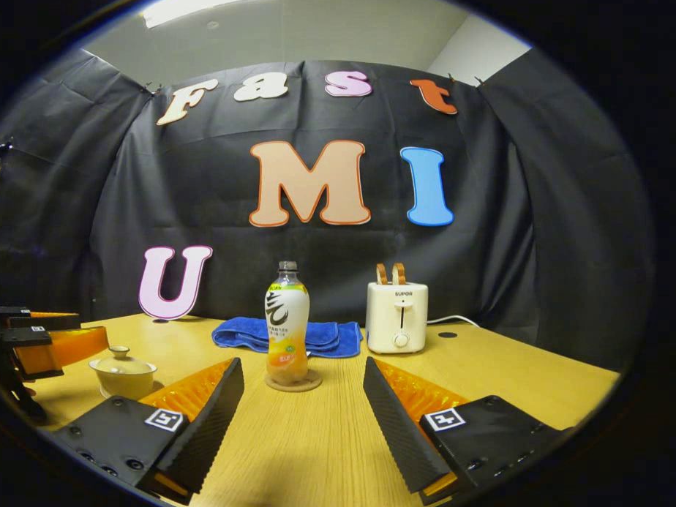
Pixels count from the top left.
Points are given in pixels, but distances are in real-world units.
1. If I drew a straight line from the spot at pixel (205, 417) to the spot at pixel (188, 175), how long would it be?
I get 90.8 centimeters.
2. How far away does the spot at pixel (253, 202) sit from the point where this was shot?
69.0 centimeters.
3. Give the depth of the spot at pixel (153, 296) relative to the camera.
Around 60.6 centimeters.
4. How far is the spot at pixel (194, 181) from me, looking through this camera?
That's 70.6 centimeters.
